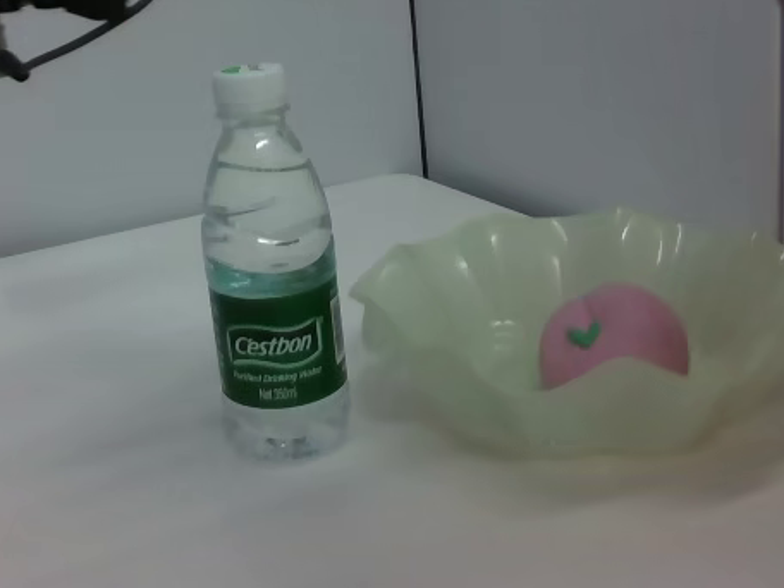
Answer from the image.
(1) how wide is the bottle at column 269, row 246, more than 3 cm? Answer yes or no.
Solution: yes
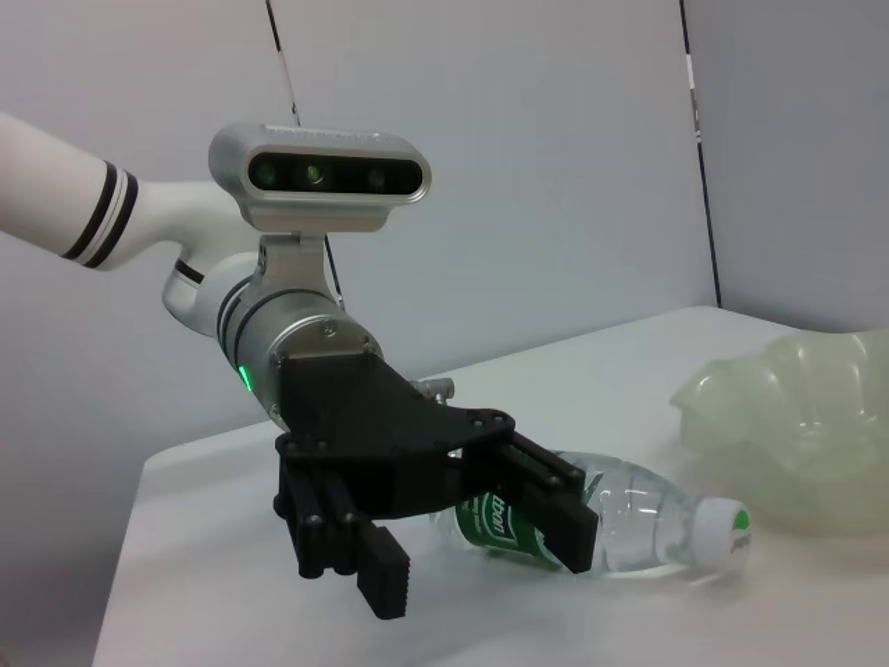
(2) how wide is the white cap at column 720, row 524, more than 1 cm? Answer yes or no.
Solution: yes
